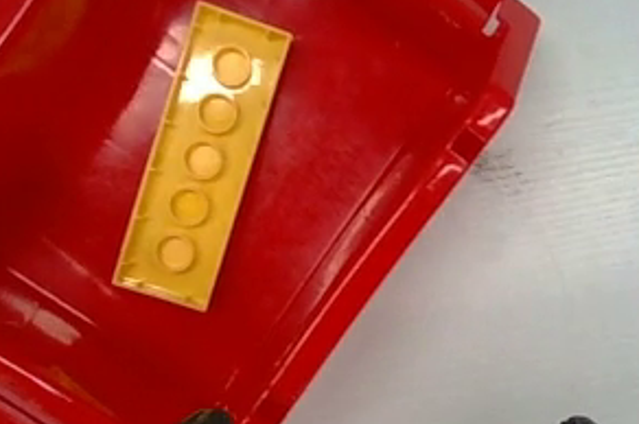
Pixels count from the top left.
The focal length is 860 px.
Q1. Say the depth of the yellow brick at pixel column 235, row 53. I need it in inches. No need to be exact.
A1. 11

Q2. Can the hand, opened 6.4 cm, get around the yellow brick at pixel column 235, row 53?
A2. yes

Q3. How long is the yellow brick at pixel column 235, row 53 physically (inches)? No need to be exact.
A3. 4

